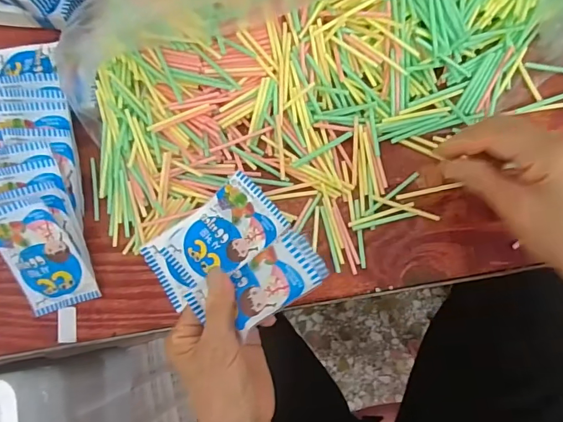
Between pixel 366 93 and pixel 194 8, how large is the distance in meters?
0.167

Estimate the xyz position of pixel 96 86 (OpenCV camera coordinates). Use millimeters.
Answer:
(-170, -114, 395)

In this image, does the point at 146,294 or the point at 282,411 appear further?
the point at 282,411

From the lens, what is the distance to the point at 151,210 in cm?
39.2

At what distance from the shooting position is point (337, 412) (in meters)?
0.508

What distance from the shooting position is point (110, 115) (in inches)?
15.52

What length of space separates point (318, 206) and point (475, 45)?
19.8 centimetres

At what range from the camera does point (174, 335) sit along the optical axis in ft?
0.998

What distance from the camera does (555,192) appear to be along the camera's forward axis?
25.9 cm

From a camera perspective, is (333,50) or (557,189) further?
(333,50)

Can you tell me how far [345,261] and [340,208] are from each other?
1.90 inches

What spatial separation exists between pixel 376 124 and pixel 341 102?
40 mm

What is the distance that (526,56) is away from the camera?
37.8 centimetres

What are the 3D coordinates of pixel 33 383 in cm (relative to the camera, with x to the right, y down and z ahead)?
(-23.4, 16.4, 39.5)

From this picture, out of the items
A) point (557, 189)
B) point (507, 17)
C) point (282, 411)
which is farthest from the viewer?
point (282, 411)

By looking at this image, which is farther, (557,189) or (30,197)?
(30,197)

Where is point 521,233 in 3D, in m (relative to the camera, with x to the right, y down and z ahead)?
(0.161, 0.015, 0.278)

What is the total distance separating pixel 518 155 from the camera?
0.896 feet

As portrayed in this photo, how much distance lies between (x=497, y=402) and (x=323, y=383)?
7.77 inches

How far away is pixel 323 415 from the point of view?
503 mm

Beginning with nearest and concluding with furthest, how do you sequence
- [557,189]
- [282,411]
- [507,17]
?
1. [557,189]
2. [507,17]
3. [282,411]

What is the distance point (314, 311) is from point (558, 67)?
730 mm

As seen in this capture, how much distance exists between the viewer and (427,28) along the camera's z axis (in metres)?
0.366
